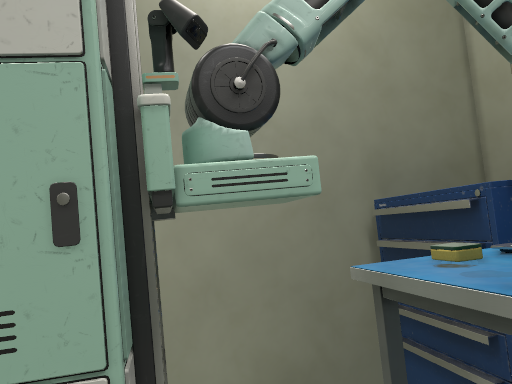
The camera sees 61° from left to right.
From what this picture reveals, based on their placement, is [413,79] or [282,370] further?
[413,79]

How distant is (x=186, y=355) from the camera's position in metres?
1.70

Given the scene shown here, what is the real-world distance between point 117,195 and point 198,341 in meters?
1.38

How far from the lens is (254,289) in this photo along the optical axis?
69.77 inches

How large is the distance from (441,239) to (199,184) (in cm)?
114.1

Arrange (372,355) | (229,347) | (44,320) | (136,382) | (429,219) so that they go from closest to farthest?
(44,320)
(136,382)
(429,219)
(229,347)
(372,355)

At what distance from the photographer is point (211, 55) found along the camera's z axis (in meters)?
0.55

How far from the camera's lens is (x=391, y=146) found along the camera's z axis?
1.96 meters

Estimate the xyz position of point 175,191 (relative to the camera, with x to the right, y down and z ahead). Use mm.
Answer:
(-93, -1, 505)

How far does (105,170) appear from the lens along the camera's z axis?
422mm

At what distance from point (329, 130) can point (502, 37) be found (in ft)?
4.09

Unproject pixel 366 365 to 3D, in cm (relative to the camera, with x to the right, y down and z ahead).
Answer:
(46.7, 73.3, 184.0)

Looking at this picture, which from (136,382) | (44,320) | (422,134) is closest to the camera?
(44,320)

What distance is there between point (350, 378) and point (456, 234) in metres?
0.84

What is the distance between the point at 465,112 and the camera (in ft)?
6.73

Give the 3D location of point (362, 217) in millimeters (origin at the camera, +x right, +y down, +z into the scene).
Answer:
(464, 111, 1897)

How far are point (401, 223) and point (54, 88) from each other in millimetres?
1455

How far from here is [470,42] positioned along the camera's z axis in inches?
81.16

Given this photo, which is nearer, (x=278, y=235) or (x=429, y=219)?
(x=429, y=219)

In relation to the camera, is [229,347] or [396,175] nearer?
[229,347]

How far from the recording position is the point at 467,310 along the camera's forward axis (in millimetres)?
693

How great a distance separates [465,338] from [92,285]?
1283 millimetres

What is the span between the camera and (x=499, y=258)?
89.1 centimetres
